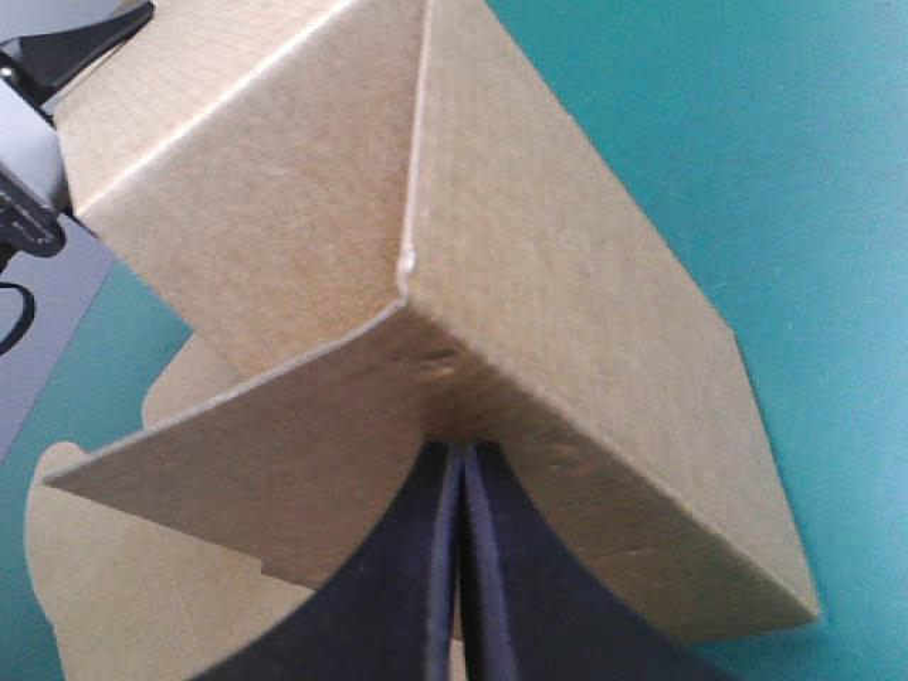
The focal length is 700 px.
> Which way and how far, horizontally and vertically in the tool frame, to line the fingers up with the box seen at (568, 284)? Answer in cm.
The alignment correction needed for the box seen at (568, 284) in the gripper's own frame is 2.2 cm right and 2.8 cm up.
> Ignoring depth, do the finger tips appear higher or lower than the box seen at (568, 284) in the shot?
The finger tips are lower in the shot.
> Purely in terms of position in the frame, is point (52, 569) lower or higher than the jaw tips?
In the frame, point (52, 569) appears lower than the jaw tips.
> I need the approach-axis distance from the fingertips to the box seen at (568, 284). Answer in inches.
The box seen at (568, 284) lies ahead of the gripper tips, along the gripper axis, by 1.2 in.
